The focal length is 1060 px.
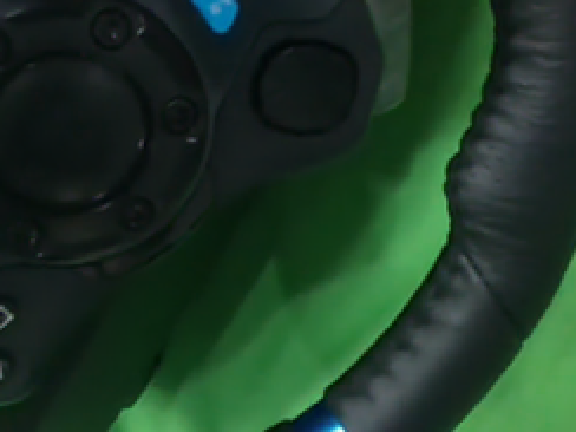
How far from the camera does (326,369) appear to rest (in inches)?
15.63

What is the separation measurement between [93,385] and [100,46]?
0.529 ft

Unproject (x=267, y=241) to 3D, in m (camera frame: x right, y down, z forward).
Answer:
(-0.008, 0.010, 0.408)

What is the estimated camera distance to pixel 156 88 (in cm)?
25.4

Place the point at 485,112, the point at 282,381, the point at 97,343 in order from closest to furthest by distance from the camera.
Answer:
the point at 485,112
the point at 97,343
the point at 282,381

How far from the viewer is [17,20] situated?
9.38 inches

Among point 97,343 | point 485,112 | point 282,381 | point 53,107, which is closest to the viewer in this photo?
point 53,107

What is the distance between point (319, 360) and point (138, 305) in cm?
7.5

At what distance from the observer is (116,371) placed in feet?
1.243

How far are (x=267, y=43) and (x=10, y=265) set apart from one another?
0.279 ft

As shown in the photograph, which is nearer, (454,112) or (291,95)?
(291,95)

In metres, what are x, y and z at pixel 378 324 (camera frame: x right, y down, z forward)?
(0.032, 0.039, 0.389)

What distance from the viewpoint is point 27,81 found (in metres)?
0.244

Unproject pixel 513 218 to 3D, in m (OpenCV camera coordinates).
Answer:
(0.057, 0.000, 0.281)

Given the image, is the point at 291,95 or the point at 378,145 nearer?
the point at 291,95

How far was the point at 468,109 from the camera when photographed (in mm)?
378

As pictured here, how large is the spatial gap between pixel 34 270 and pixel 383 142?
162 millimetres

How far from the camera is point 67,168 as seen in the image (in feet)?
0.838

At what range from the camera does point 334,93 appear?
0.267 metres

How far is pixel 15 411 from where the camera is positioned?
349 millimetres

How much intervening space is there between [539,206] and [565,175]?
1.0cm

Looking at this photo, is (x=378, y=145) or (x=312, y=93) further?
(x=378, y=145)

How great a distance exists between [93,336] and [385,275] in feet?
0.354
